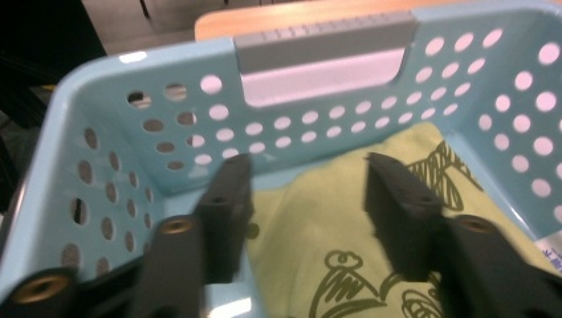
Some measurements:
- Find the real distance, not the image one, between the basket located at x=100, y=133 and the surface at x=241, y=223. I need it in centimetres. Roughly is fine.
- 7 cm.
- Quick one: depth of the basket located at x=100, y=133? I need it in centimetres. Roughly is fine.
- 11 cm.
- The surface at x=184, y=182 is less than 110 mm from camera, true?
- No.
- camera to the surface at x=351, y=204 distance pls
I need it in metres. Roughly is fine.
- 0.14 m.
